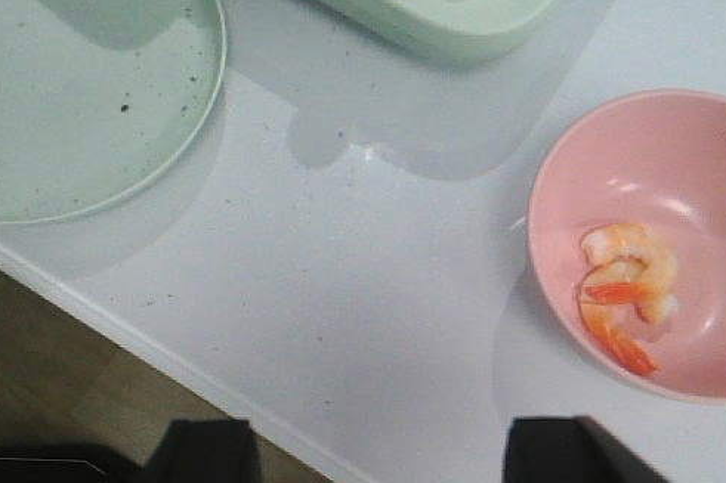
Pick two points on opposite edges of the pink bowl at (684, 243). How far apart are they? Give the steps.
Real size ≈ 13.0 cm
Endpoints: (684, 90), (684, 396)
Size in the image = 396 − 90 = 306 px
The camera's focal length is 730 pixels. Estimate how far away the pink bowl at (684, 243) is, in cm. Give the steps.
Distance from the camera = focal length × real size / size in the image = 730 × 13.0 / 306 = 31.0 cm
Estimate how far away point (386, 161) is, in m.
0.366
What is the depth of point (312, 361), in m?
0.334
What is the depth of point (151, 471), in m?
0.096
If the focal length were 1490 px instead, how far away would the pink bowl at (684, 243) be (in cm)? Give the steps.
Distance from the camera = focal length × real size / size in the image = 1490 × 13.0 / 306 = 63.3 cm
